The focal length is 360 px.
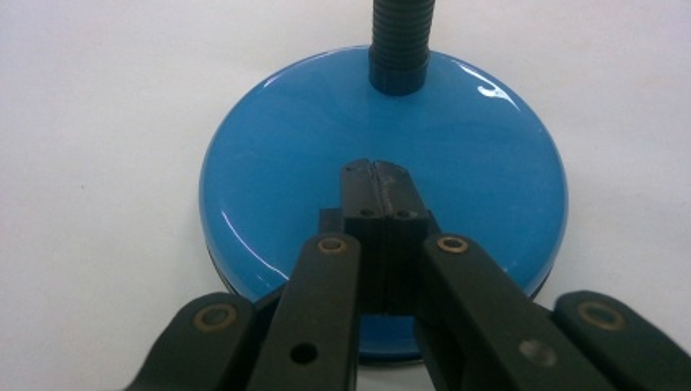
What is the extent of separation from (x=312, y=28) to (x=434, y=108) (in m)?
0.119

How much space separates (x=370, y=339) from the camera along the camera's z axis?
0.100 meters

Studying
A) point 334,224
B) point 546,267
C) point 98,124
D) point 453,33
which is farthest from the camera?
point 453,33

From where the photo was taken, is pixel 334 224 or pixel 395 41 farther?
pixel 395 41

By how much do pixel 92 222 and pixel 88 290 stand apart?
31mm

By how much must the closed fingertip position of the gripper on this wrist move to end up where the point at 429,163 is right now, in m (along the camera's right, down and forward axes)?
(0.022, -0.018, 0.016)

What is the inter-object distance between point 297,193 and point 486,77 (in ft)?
0.323

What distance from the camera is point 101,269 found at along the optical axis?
0.136 metres

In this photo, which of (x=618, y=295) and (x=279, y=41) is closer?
(x=618, y=295)

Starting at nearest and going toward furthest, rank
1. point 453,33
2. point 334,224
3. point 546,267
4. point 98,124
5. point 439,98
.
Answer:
point 334,224
point 546,267
point 439,98
point 98,124
point 453,33

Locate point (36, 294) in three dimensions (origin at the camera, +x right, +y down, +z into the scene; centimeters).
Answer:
(-11.5, 3.7, 13.1)

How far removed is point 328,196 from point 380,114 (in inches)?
1.73

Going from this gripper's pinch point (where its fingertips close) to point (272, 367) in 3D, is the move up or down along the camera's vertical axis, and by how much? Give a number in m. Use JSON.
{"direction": "down", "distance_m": 0.016}

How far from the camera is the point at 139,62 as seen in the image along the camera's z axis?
209mm

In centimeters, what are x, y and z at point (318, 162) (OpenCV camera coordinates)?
(-1.0, -1.2, 13.0)

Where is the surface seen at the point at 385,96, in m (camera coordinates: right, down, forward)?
(0.017, -0.041, 0.148)

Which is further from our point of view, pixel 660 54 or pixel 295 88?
pixel 660 54

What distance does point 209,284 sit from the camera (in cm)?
13.1

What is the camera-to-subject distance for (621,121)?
0.562 feet

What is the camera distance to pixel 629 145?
16.3 cm

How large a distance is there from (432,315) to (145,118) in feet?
0.573

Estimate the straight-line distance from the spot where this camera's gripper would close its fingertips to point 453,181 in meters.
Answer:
0.034

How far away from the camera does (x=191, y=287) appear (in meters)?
0.131

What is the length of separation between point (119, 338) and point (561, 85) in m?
0.230

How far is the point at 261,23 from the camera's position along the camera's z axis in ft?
0.749

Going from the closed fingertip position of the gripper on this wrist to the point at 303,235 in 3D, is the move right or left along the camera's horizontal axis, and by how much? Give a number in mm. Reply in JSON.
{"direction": "left", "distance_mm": 22}

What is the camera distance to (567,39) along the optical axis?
20.8 cm
